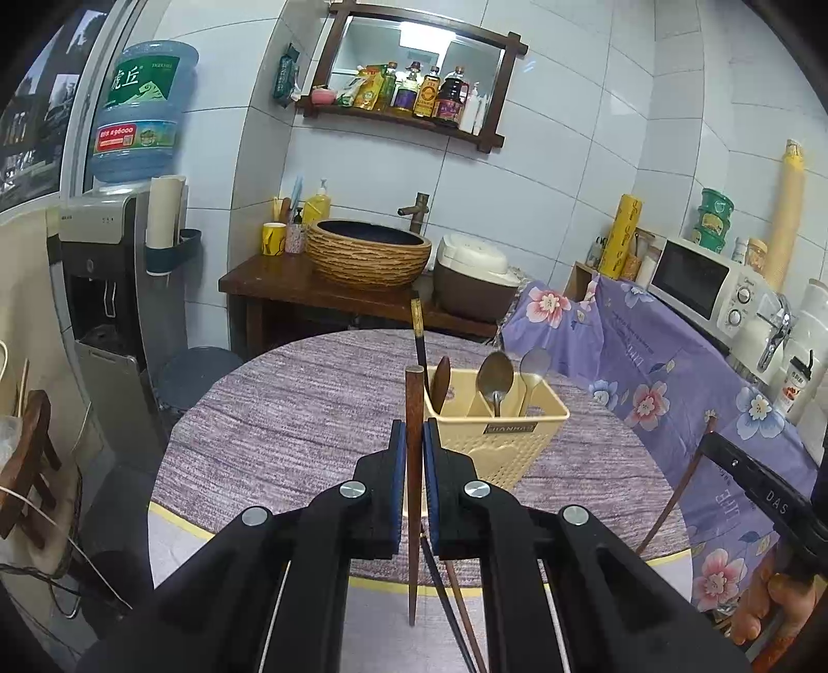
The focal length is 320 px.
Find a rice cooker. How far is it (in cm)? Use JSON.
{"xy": [474, 275], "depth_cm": 76.4}
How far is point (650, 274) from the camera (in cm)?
92.4
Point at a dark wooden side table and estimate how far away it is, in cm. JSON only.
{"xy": [290, 290], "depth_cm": 77.2}
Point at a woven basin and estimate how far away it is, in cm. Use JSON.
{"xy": [370, 257], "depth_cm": 78.0}
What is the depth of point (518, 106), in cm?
92.7
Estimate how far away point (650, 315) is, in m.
0.819
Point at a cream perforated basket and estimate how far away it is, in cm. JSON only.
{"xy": [510, 451], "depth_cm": 27.5}
